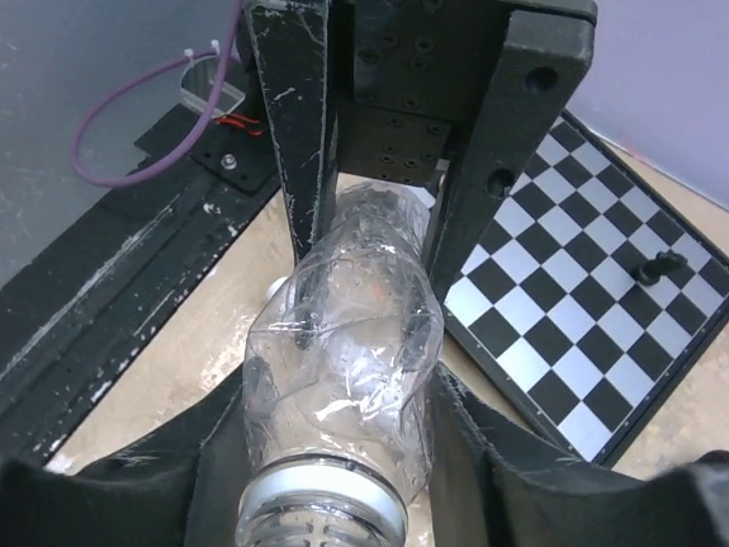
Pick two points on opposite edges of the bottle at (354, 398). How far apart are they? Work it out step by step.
Physical size ≈ 4.1 cm
Edge pixels: (243, 391), (424, 403)
Size in pixels = √((424 − 243)² + (403 − 391)²) = 181 px
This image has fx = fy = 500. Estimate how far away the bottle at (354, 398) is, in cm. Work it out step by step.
Distance from the camera = focal length × physical size / size in pixels = 500 × 4.1 / 181 = 11.3 cm
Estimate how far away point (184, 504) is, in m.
0.068
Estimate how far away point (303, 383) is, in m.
0.107
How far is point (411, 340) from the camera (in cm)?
11.8
